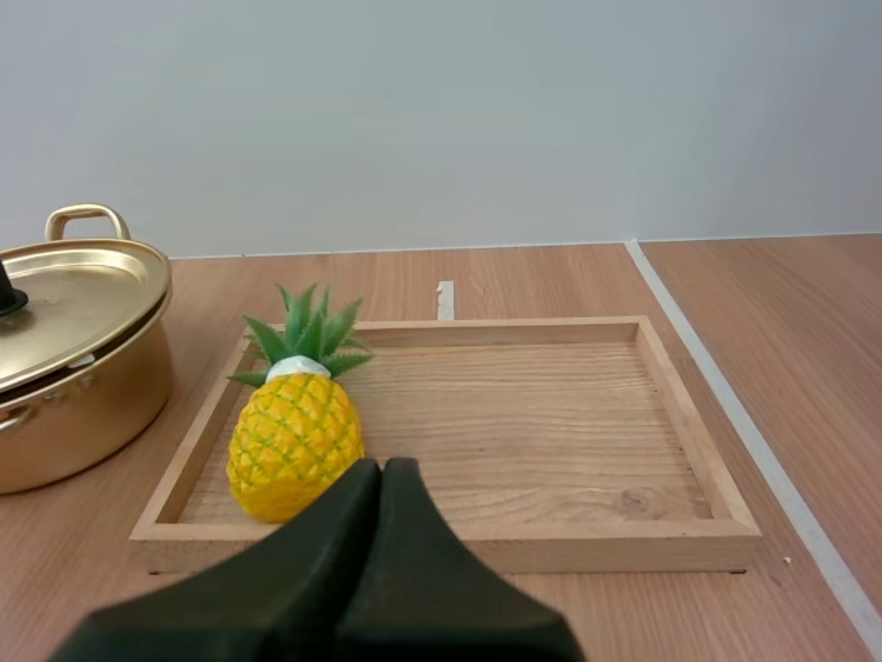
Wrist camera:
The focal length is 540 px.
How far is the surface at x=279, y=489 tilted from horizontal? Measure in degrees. 75
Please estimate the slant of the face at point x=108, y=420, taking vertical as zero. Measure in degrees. 11
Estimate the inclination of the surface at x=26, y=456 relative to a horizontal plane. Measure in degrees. 76
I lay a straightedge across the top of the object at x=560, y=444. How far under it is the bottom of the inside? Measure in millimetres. 16
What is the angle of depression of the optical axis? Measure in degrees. 35
